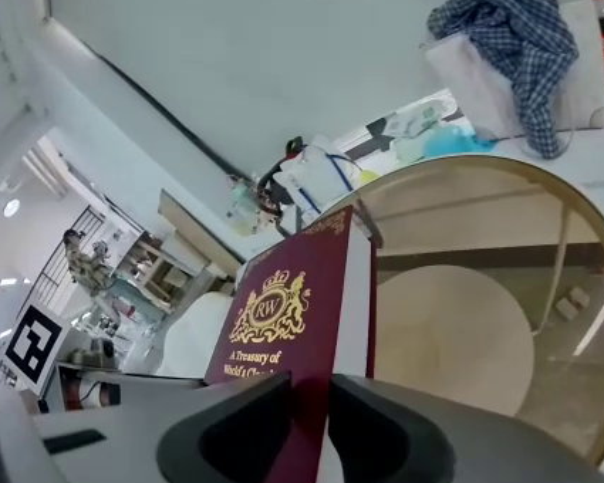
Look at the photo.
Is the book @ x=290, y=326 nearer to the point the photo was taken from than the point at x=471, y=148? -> yes
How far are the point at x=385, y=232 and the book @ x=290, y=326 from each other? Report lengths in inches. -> 24.5in
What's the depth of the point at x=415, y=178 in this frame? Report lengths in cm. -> 44.1cm
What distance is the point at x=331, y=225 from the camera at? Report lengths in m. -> 0.150m
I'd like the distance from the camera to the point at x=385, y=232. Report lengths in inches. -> 26.3in
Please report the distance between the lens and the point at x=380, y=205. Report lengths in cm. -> 58.6cm
